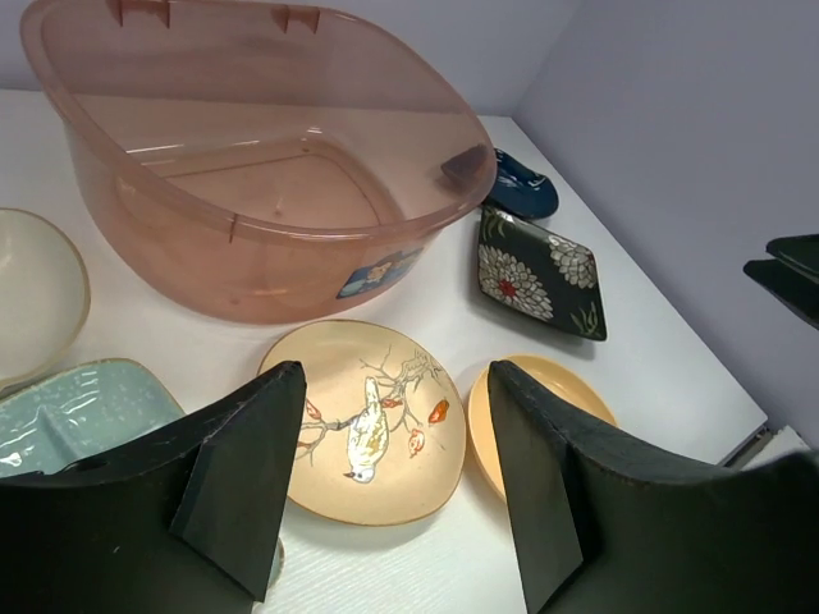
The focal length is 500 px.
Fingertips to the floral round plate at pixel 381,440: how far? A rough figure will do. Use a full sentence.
The gap between the jaw tips and the floral round plate at pixel 381,440 is about 13 inches.
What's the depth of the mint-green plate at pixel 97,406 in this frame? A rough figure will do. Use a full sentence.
Seen from the camera, the mint-green plate at pixel 97,406 lies at a depth of 14 inches.
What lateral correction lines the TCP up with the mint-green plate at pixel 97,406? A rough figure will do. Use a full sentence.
The left-right offset of the mint-green plate at pixel 97,406 with respect to the end effector is 9 inches left.
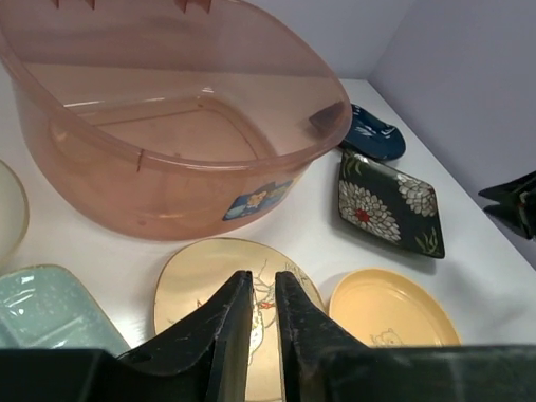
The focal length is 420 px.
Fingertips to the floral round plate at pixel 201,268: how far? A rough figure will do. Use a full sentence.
The gap between the jaw tips and the floral round plate at pixel 201,268 is about 13 inches.
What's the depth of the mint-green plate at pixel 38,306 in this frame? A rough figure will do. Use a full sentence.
Seen from the camera, the mint-green plate at pixel 38,306 lies at a depth of 15 inches.
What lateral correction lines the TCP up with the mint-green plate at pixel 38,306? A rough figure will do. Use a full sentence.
The left-right offset of the mint-green plate at pixel 38,306 with respect to the end effector is 8 inches left.
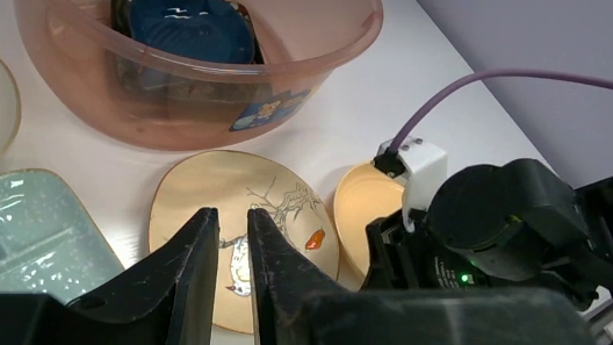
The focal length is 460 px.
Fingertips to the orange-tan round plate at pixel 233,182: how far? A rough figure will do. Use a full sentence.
The gap between the jaw tips and the orange-tan round plate at pixel 233,182 is about 14 inches.
